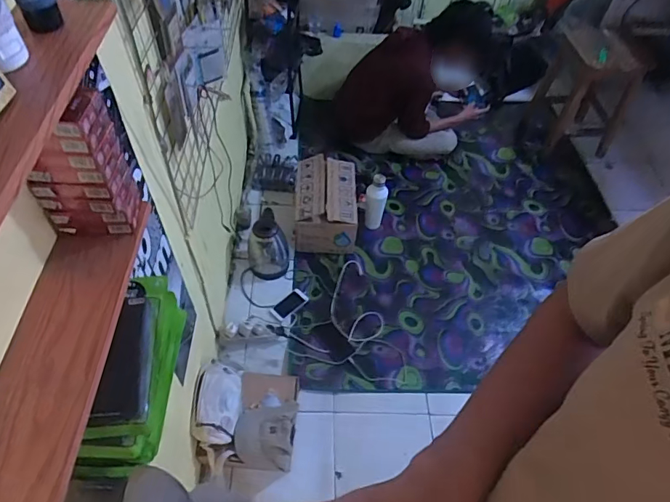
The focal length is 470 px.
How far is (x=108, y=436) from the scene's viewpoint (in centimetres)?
50.5

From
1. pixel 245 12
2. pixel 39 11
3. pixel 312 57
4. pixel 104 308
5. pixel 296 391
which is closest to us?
pixel 39 11

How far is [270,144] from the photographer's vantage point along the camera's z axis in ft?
6.982

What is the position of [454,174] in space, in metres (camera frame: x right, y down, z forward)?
(0.565, -0.363, 2.248)

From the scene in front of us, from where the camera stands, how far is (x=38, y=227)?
1.703ft

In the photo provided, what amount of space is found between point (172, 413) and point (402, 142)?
150.4cm

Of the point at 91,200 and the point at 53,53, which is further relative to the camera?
the point at 91,200

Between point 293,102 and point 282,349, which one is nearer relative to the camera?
point 282,349

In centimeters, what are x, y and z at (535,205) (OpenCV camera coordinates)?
(86.9, -19.6, 207.1)

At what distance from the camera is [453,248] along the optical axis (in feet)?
6.202

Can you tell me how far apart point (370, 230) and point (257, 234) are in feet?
1.686

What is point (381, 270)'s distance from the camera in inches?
69.95

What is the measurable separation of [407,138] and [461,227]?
48.2cm

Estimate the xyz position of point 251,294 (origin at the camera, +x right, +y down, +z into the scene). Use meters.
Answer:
(-0.305, 0.159, 1.682)

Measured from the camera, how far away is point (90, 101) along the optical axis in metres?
0.462

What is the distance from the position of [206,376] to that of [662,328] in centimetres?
118.4

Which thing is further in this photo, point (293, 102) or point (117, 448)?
point (293, 102)

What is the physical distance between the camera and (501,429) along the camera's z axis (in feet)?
1.211

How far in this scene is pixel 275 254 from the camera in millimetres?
1690

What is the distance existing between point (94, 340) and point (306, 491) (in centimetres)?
99.2

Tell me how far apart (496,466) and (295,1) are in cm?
203.9

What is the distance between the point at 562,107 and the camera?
222.6 cm

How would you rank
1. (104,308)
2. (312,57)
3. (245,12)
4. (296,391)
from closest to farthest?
1. (104,308)
2. (296,391)
3. (245,12)
4. (312,57)
